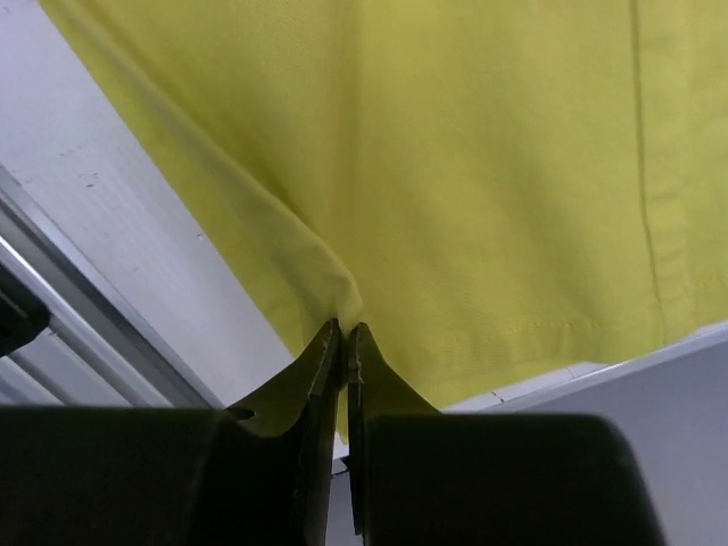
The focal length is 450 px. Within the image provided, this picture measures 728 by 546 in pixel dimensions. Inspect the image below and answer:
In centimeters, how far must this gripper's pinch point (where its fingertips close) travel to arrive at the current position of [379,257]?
3.2

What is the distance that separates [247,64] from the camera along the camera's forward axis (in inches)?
5.15

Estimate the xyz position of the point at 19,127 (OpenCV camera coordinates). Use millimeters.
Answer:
(-112, -50, 144)

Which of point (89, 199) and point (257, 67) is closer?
point (257, 67)

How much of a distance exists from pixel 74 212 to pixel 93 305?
0.048 m

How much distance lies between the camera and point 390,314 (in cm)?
17.4

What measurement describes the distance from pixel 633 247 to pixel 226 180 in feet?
0.496

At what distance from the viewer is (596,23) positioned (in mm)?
134

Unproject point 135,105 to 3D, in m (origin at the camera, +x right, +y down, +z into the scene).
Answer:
(-0.072, -0.055, 0.139)

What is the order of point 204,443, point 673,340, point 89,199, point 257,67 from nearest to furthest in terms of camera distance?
point 204,443
point 257,67
point 89,199
point 673,340

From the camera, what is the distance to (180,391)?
0.689ft

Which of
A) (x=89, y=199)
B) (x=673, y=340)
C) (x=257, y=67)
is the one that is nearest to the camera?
(x=257, y=67)

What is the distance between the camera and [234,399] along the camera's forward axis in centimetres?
21.0

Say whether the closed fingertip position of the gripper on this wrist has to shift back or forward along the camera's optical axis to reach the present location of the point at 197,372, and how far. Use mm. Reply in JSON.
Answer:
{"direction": "forward", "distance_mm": 52}

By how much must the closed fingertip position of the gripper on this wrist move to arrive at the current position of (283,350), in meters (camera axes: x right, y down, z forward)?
(-0.029, 0.014, 0.044)

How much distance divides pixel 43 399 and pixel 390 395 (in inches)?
8.21

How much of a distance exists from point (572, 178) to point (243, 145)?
0.369 feet

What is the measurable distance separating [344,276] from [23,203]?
12.0 cm

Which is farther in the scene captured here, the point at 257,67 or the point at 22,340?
the point at 22,340

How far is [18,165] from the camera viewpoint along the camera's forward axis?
0.150 meters

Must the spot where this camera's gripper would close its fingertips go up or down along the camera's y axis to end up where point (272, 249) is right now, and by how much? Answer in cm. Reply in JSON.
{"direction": "up", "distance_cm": 2.8}

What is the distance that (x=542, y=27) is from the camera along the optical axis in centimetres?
13.3

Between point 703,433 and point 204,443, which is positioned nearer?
point 204,443

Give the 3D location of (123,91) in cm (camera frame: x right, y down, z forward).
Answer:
(-7.5, -5.8, 13.7)

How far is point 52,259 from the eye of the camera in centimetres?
17.8

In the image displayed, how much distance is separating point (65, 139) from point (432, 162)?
0.401ft

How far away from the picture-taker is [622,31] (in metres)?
0.136
